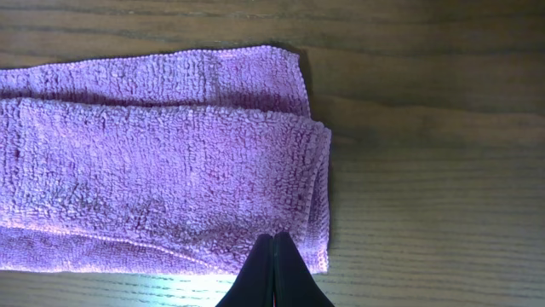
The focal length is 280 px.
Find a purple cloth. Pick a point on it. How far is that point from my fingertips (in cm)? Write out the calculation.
Where the fingertips would meet: pixel (269, 253), depth ~ 9.5 cm
Purple cloth: pixel (165, 147), depth ~ 14.3 cm
Forward = object depth - fingertip depth = 14.3 - 9.5 = 4.8 cm
Right of the fingertips ~ -5.4 cm
Down from the fingertips ~ -3.7 cm
Distance = sqrt(forward**2 + right**2 + down**2) = sqrt(4.8**2 + (-5.4)**2 + (-3.7)**2) = 8.1 cm
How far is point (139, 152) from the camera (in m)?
0.145
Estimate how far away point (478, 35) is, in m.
0.141
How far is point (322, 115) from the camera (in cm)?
15.0
